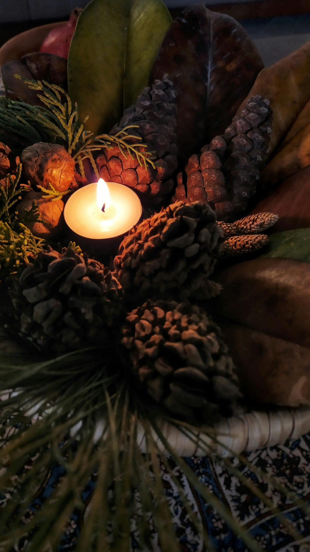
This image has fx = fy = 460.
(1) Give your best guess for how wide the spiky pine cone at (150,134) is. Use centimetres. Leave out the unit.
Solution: 3.6
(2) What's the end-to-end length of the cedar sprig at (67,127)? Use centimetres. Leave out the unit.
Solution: 8.2
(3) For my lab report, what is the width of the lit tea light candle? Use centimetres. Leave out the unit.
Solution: 4.0
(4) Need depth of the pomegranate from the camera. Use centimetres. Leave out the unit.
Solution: 30.8
